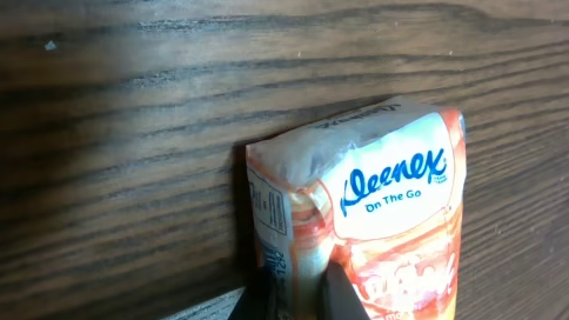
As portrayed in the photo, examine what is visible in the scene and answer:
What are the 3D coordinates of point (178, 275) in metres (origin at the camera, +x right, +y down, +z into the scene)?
(-0.026, 0.028, 0.093)

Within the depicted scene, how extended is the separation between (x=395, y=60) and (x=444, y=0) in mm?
26

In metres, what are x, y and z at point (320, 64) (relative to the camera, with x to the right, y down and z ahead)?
(0.009, -0.025, 0.098)

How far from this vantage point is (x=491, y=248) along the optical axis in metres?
0.16

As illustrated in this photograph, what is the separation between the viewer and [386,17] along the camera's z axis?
10.5cm

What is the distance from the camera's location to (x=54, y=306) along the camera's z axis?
3.18 inches

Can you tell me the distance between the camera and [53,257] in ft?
0.26

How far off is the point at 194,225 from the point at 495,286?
0.14 meters

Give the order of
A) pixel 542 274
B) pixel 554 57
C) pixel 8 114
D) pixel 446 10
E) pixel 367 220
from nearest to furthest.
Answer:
pixel 8 114, pixel 367 220, pixel 446 10, pixel 554 57, pixel 542 274

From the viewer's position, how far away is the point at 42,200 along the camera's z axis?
0.07 metres

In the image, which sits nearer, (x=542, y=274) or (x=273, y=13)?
(x=273, y=13)

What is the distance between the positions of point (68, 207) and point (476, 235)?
143 mm

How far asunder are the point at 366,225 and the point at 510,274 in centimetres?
12.4

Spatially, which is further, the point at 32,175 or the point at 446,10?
the point at 446,10

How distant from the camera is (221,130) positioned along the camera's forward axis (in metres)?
0.09

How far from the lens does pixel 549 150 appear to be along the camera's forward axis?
0.539ft

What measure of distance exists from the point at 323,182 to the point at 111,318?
2.25 inches

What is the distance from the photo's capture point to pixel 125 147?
8.0 centimetres

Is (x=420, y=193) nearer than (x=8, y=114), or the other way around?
(x=8, y=114)

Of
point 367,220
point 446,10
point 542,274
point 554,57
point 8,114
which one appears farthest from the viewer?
point 542,274

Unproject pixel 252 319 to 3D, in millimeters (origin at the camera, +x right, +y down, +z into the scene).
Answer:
(-6, 28, 68)

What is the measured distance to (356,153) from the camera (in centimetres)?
8.6

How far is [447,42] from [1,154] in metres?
0.12
